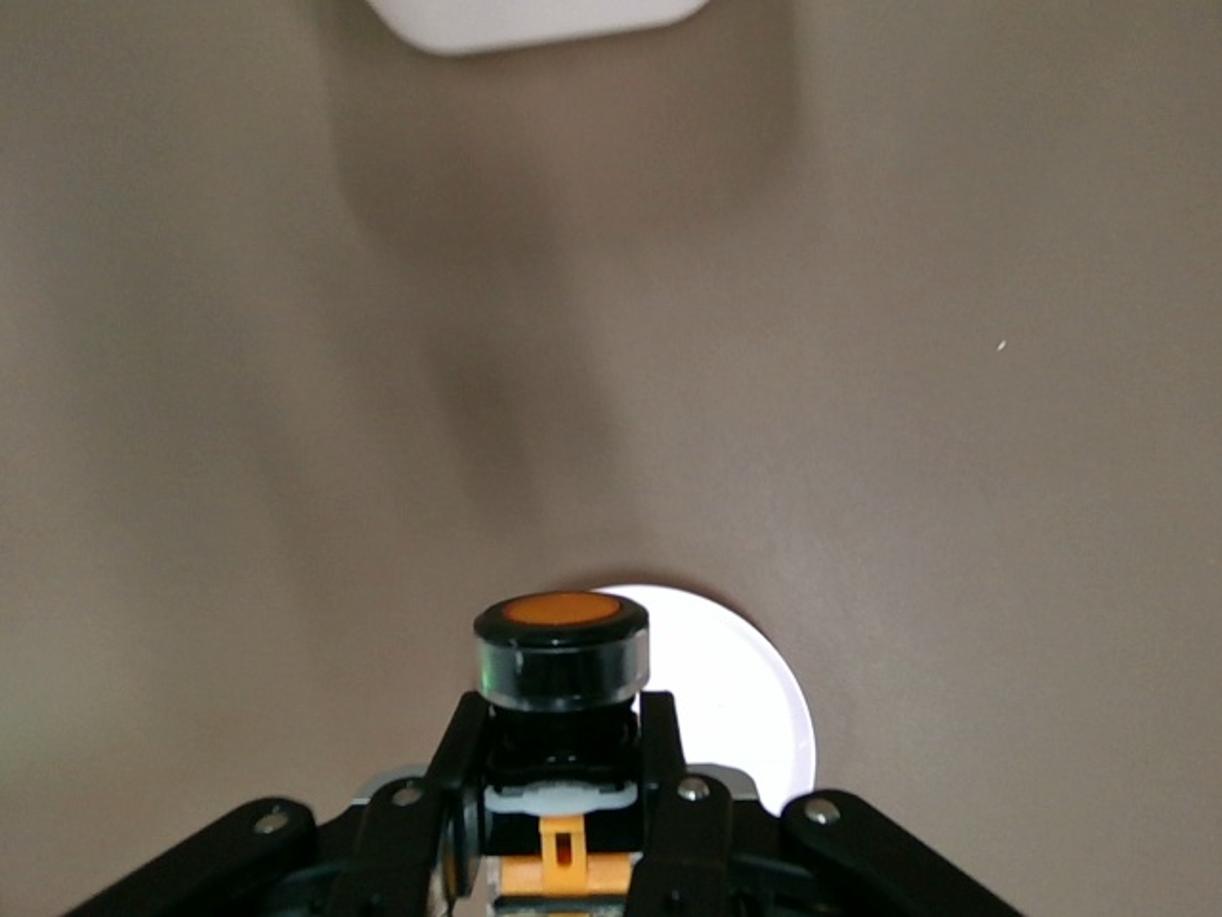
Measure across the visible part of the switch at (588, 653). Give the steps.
Physical size ≈ 3.2 cm
Edges: (478, 653), (648, 653)
Apparent size = 648 - 478 = 170 px
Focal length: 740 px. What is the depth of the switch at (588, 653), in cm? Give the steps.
Depth = focal length × physical size / apparent size = 740 × 3.2 / 170 = 13.9 cm
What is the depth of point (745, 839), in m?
0.110
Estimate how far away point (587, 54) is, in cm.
40.0
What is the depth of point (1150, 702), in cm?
39.5
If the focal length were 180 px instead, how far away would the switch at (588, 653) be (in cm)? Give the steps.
Depth = focal length × physical size / apparent size = 180 × 3.2 / 170 = 3.4 cm
